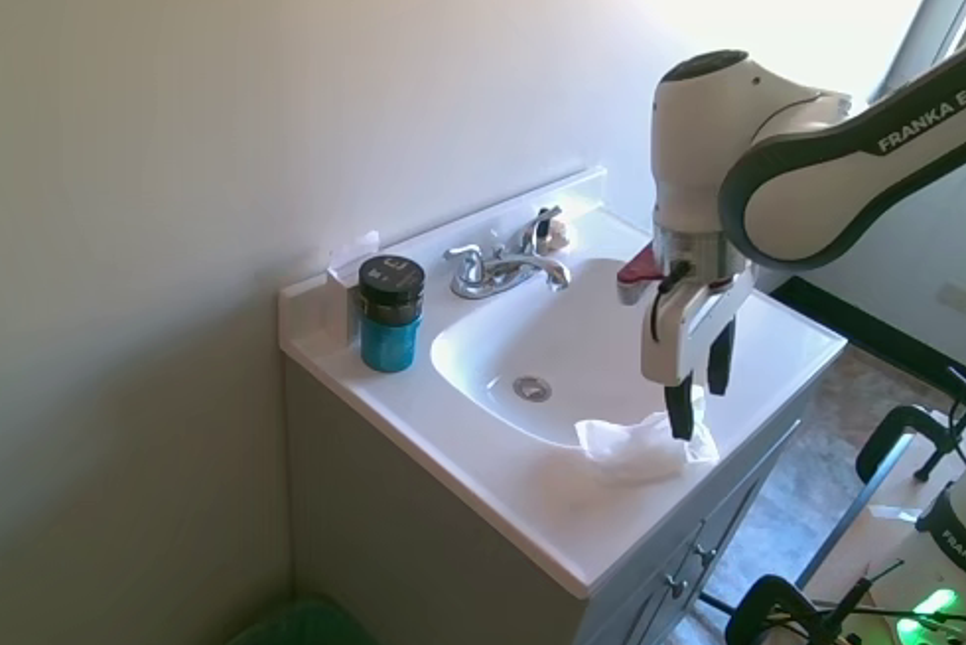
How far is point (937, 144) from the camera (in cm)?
49.2
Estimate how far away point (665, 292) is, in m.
0.66
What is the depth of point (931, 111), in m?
0.48
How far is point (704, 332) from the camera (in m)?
0.72
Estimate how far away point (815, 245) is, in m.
0.54
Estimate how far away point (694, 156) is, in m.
0.62
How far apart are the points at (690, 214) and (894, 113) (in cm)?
18.5
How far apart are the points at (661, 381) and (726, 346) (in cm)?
14.7
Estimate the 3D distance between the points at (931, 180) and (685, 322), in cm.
21.6
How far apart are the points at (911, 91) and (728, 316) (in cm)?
29.4
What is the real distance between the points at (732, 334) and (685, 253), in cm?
16.4
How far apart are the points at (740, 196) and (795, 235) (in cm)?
4.7
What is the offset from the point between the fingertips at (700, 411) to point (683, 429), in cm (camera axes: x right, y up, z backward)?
-2.9, -1.7, 3.9
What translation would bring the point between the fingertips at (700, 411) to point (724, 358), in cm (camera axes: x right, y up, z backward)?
2.3, 5.5, 0.6
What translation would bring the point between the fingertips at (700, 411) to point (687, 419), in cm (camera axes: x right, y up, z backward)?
-2.9, -0.7, 5.3
